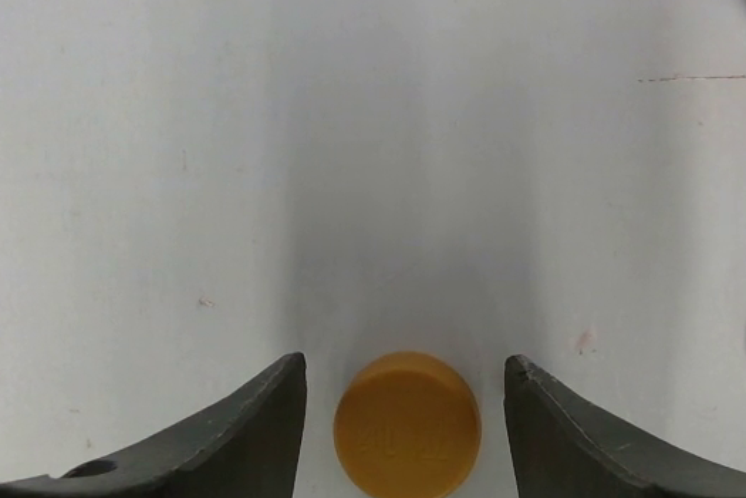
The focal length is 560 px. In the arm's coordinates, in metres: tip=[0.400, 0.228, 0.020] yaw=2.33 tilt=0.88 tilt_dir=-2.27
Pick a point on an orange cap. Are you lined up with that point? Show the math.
Orange cap: pixel (407, 427)
Where the gripper would land if lowered straight down: (404, 369)
Offset right in the image ~ 0.002 m
Offset up in the image ~ -0.013 m
Image right, in the arm's axes = (cos(yaw), sin(yaw)) = (cos(2.33), sin(2.33)) = (-0.688, 0.725)
Image up, in the arm's axes = (-sin(yaw), cos(yaw)) = (-0.725, -0.688)
Move = offset right * image right + offset up * image up = 0.002 * (-0.688, 0.725) + (-0.013) * (-0.725, -0.688) = (0.008, 0.010) m
New position = tip + move = (0.400, 0.228) + (0.008, 0.010) = (0.408, 0.238) m
Length of the move = sqrt(0.008**2 + 0.010**2) = 0.013 m
Lined up (within 0.02 m)? 0.013 < 0.02, so yes
